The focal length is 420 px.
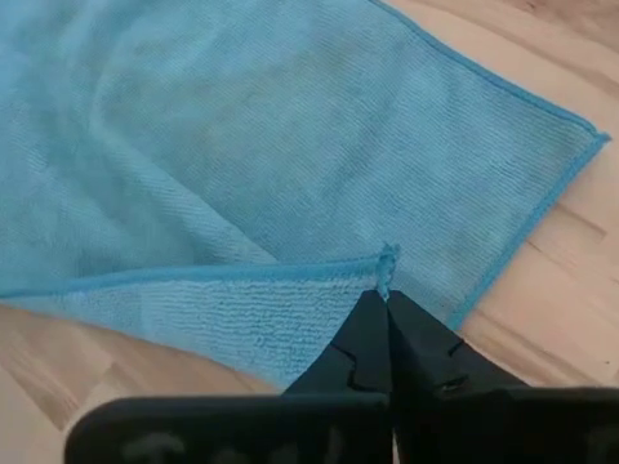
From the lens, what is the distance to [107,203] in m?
0.237

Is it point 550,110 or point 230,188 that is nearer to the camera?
point 550,110

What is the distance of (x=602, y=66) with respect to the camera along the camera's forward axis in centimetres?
18.5

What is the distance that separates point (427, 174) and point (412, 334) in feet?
0.427

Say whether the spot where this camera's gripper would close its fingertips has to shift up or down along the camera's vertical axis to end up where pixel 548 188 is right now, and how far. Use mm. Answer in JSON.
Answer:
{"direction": "up", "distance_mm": 38}

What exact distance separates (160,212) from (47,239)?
0.070 m

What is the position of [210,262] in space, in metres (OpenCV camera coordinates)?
(-0.048, 0.015, 0.212)

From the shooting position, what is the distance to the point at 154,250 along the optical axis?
22.3cm

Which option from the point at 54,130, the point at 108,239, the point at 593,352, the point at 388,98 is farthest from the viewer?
the point at 54,130

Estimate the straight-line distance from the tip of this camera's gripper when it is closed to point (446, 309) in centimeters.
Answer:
8.3

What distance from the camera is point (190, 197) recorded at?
0.735 ft

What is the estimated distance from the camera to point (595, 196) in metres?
0.174

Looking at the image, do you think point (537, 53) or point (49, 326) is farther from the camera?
point (49, 326)

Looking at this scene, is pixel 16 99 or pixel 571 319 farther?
pixel 16 99

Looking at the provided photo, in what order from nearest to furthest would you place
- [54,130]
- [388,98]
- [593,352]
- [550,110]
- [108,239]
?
[593,352] → [550,110] → [388,98] → [108,239] → [54,130]

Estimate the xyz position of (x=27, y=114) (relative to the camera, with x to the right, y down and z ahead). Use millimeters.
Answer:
(-169, -71, 264)

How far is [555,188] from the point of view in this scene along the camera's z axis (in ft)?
0.584

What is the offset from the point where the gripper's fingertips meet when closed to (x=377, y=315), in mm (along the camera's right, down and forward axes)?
(-4, -1, -21)

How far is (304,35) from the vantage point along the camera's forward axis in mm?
231

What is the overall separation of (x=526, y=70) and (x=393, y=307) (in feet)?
0.538

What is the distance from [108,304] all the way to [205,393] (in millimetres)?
64

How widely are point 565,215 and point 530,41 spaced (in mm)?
89

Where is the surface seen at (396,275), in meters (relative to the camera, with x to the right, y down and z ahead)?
(0.039, 0.019, 0.187)

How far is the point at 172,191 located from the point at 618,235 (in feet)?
0.699

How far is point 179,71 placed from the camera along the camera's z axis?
0.808 feet

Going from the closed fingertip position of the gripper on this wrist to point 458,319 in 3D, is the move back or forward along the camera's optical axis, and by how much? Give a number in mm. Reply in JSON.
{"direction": "forward", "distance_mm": 68}

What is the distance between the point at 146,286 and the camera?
0.198 metres
